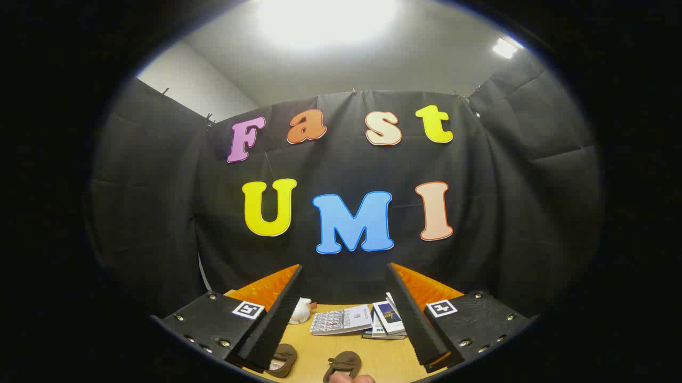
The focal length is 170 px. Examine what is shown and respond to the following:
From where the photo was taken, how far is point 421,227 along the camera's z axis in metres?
0.727

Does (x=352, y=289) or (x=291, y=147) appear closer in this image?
(x=352, y=289)

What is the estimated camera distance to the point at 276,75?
6.322 feet

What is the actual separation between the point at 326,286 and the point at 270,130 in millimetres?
1029

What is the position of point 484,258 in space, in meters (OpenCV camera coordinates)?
(0.730, 0.368, 0.660)

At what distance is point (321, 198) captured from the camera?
2.587ft

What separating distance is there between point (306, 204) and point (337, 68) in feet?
7.975

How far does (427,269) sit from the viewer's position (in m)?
0.699

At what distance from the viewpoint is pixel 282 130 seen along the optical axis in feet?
2.889

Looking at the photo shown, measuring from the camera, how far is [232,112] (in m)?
2.042

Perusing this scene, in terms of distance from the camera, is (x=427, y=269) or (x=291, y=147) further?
(x=291, y=147)

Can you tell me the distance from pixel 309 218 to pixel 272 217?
0.677ft

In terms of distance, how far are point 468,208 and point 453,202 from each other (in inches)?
4.02

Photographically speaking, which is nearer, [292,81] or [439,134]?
[439,134]

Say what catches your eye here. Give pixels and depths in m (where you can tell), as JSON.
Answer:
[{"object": "smooth white figurine", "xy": [301, 311], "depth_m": 0.559}, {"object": "table", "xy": [383, 356]}]

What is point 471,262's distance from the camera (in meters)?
0.670

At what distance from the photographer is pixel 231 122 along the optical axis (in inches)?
36.76

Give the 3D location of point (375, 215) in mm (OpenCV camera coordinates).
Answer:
(124, 84, 754)
